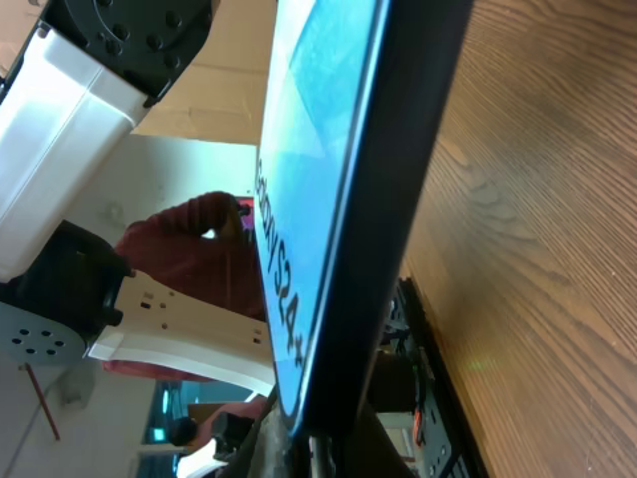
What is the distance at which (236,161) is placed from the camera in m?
3.509

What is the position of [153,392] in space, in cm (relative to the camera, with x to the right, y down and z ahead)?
(-128.6, 119.6, 339.5)

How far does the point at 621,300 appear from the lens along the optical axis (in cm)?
24.5

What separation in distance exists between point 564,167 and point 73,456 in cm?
340.4

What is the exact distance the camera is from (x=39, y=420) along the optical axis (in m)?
2.804

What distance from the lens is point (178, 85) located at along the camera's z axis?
81.1cm

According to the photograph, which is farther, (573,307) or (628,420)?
(573,307)

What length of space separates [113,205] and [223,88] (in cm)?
307.2

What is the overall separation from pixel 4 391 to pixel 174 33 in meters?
3.294

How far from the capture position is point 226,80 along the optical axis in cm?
81.4

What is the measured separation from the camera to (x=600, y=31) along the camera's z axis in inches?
10.60

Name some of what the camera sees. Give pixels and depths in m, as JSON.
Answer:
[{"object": "phone", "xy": [369, 201], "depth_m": 0.043}]

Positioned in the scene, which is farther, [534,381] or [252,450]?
[534,381]

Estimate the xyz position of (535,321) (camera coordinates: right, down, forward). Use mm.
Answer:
(165, 63, 322)

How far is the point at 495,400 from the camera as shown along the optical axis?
1.209ft

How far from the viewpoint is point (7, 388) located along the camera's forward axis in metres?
2.718

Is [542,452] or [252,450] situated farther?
[542,452]

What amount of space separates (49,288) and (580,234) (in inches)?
14.33
